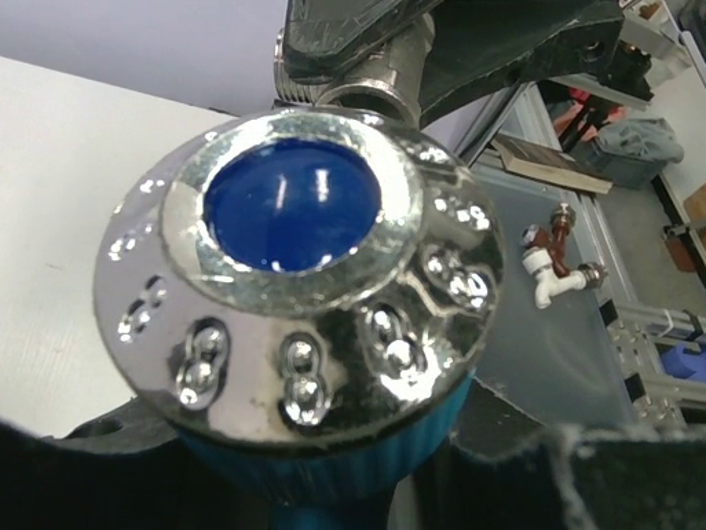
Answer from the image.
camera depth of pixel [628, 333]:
34 inches
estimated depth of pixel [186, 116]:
31 inches
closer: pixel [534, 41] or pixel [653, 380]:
pixel [534, 41]
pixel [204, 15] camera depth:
30 inches
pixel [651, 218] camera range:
110 inches
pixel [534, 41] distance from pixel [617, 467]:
7 inches
